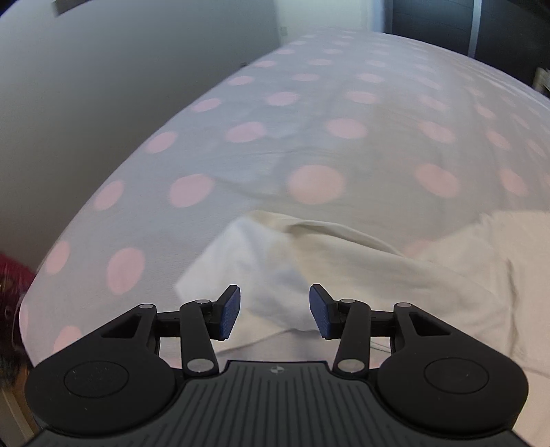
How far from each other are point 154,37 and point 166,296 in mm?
1425

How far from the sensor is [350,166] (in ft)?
1.167

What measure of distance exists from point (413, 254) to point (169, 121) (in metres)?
0.544

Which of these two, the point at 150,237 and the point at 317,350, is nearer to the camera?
the point at 317,350

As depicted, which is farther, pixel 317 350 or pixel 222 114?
pixel 222 114

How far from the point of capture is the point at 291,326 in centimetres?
23.3

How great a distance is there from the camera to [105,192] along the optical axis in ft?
1.321

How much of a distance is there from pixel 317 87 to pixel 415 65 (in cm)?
43.4

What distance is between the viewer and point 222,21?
1304 millimetres

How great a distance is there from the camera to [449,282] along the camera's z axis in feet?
0.766

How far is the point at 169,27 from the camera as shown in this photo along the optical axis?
101.8 cm

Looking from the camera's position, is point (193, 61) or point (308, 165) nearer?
point (308, 165)

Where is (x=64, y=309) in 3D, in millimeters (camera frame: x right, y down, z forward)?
(-312, 117, 269)

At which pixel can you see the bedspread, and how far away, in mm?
[241, 155], 397 mm

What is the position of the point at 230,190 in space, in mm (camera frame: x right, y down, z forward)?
(-64, -55, 352)

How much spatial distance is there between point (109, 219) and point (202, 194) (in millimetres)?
171

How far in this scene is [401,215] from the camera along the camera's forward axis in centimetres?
29.5

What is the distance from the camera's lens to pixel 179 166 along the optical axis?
40.4 cm
